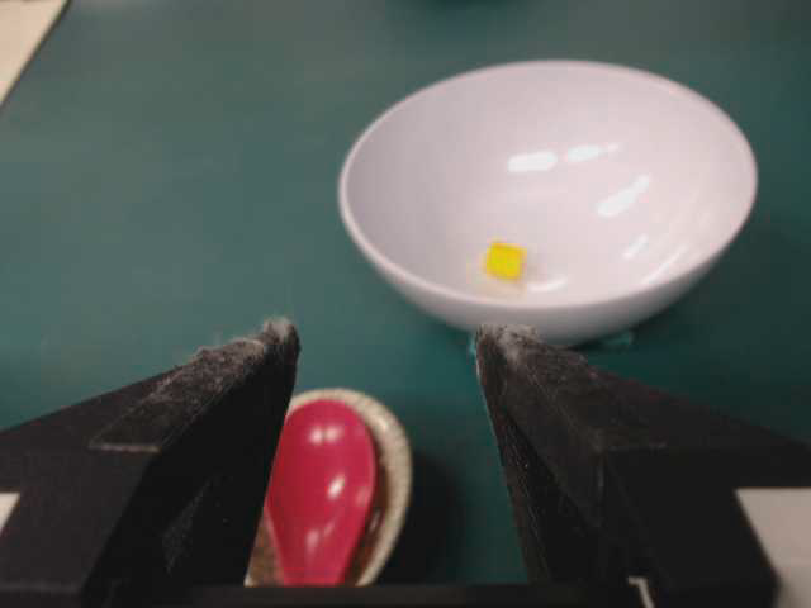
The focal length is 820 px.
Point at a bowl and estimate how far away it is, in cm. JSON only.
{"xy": [558, 305], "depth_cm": 26.0}
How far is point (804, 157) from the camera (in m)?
0.40
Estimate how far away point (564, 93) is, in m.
0.37
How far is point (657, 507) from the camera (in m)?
0.08
